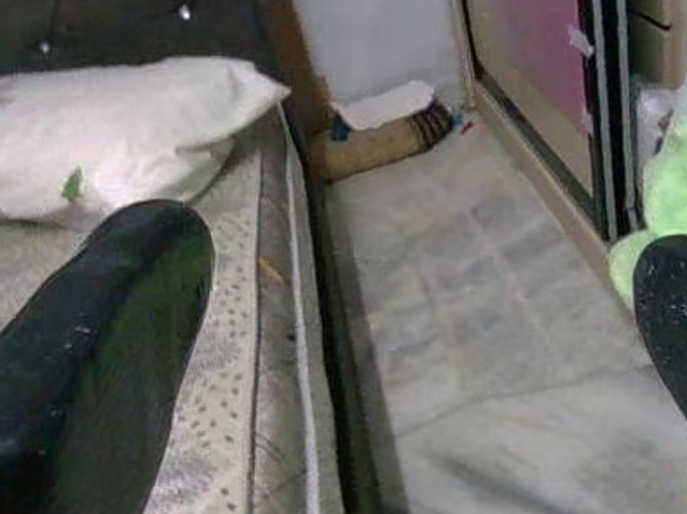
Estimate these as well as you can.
Input: Is it the spot at <522, 345> or the spot at <239, 460> that's closer to the camera?
Output: Of the spot at <522, 345> and the spot at <239, 460>, nearest the camera position is the spot at <239, 460>.
Input: Please identify which of the spot at <597, 401> and the spot at <530, 263> is nearest the camera.
Output: In the depth comparison of the spot at <597, 401> and the spot at <530, 263>, the closer one is the spot at <597, 401>.
Input: Which is more close to camera, the spot at <428, 316> or the spot at <543, 495>?
Output: Out of the spot at <428, 316> and the spot at <543, 495>, closest to the camera is the spot at <543, 495>.
Input: What is the true 3D distance from the spot at <428, 316> to the spot at <597, 401>?
Output: The distance of the spot at <428, 316> from the spot at <597, 401> is about 32.8 centimetres.
